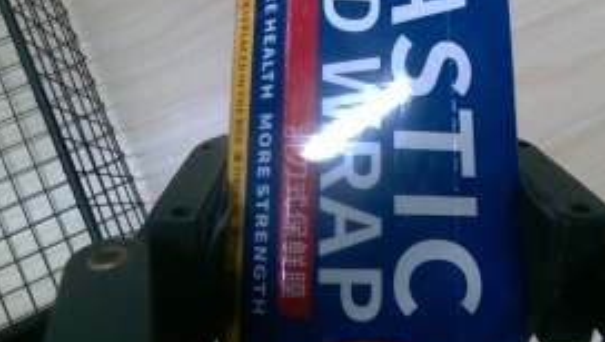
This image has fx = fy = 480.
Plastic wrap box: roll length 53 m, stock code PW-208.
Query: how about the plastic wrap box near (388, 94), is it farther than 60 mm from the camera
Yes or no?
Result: yes
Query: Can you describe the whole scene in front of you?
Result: Your dark gripper fingers are on either side of a mostly blue box with large white lettering, a red stripe with Chinese characters and a yellow edge. Behind it is a light surface with a wood-grain look. A black wire mesh object is on the left side of the view.
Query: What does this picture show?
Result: A blue box of plastic food wrap with red and yellow stripes sits between your black gripper fingers, above a pale wood-grain surface with a black wire mesh item at the left.
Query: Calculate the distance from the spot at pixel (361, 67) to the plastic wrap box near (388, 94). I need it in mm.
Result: 6 mm
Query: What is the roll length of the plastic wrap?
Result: 53 m
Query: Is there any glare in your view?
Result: Yes, a bright reflection on the box's lettering.
